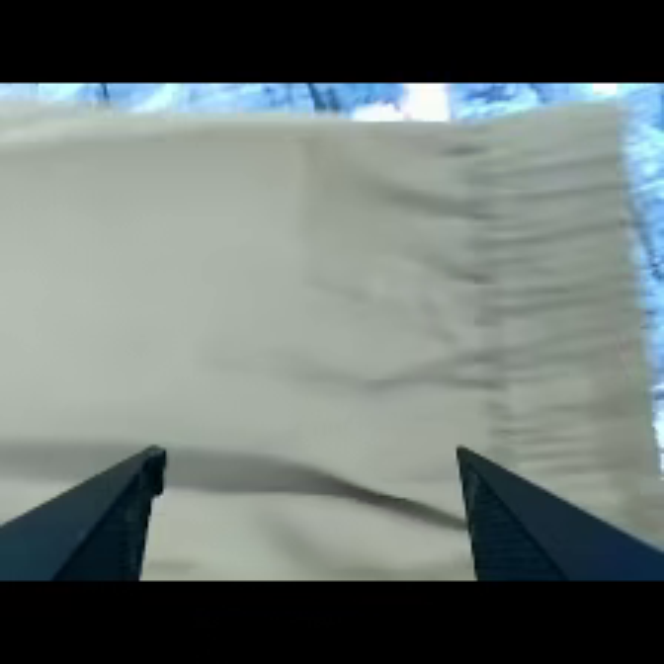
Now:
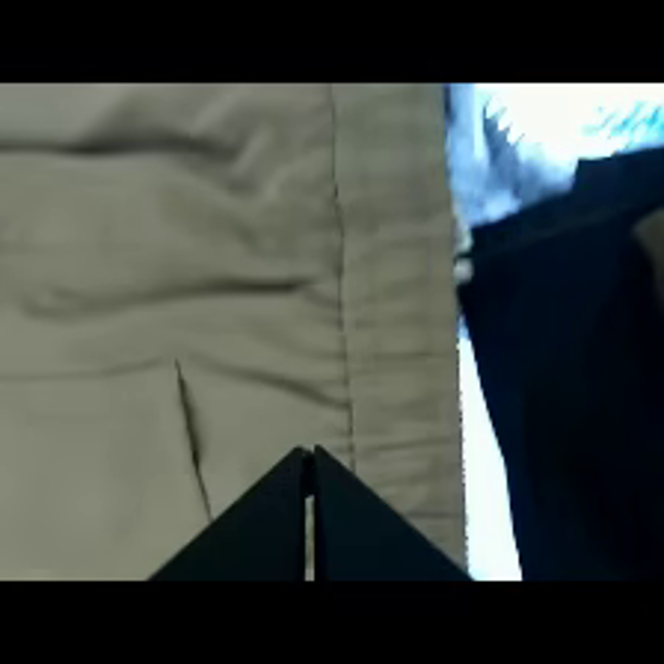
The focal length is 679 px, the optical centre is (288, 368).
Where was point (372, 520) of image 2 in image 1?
on the gripper
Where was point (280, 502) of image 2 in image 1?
on the gripper
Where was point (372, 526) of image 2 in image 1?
on the gripper
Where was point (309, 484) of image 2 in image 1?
on the gripper
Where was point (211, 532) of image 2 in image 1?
on the gripper
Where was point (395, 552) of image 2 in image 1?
on the gripper
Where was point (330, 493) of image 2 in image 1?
on the gripper
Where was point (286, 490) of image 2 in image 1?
on the gripper
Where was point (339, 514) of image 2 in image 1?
on the gripper
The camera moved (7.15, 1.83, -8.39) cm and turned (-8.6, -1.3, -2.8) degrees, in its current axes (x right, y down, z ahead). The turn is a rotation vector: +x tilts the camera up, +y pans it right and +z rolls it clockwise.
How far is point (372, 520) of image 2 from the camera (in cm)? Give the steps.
Same point in image 1: it moves with the camera, so can't triangulate
Estimated depth ≈ 14.5 cm
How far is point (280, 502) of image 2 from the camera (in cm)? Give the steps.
Same point in image 1: it moves with the camera, so can't triangulate
Estimated depth ≈ 15.4 cm
